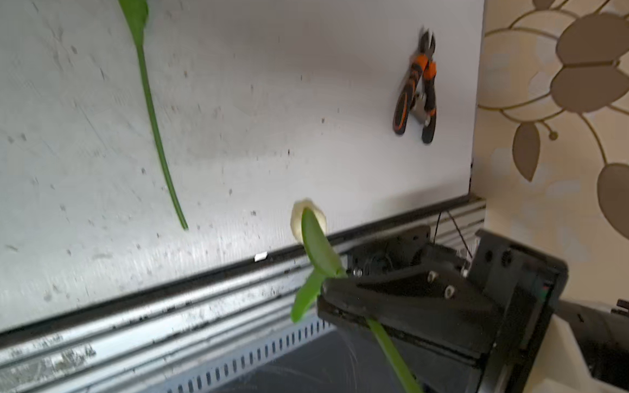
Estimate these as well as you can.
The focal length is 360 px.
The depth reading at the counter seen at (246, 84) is 43 cm.
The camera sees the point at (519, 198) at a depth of 73 cm.
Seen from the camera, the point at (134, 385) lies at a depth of 40 cm.
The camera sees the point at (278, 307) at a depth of 49 cm.
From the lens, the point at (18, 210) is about 34 cm away.
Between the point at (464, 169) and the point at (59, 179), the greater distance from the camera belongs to the point at (464, 169).
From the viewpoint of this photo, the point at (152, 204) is 39 cm away.
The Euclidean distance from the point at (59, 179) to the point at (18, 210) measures 4 cm.
